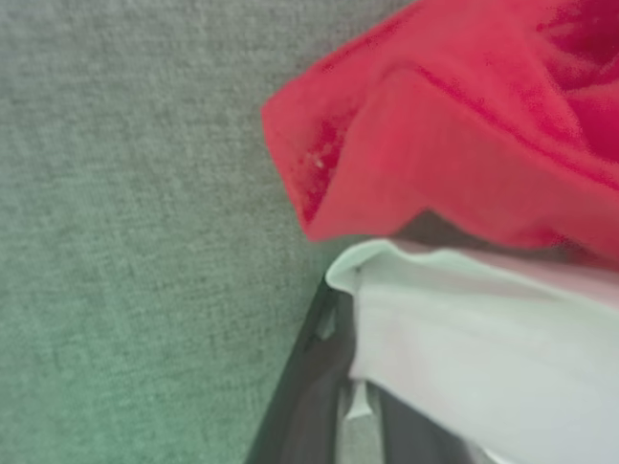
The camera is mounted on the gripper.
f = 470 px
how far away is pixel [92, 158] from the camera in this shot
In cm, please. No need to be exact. 8 cm.
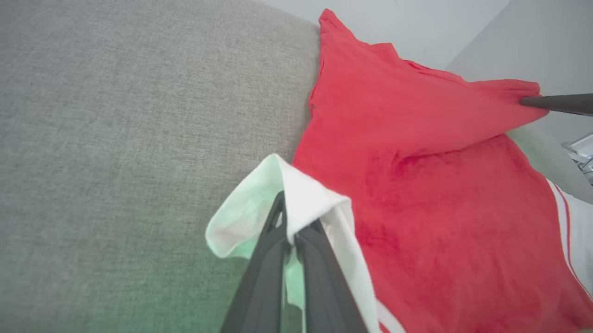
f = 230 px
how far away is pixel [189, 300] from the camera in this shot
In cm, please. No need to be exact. 10 cm.
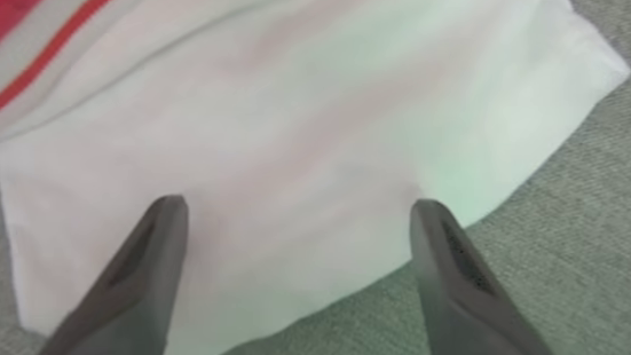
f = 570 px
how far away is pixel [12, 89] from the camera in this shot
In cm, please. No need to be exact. 10 cm.
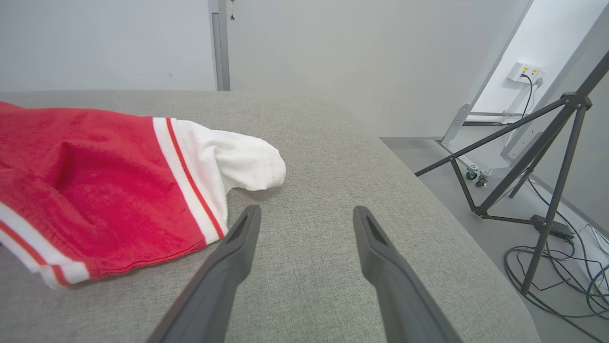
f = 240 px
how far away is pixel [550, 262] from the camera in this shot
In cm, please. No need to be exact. 75 cm.
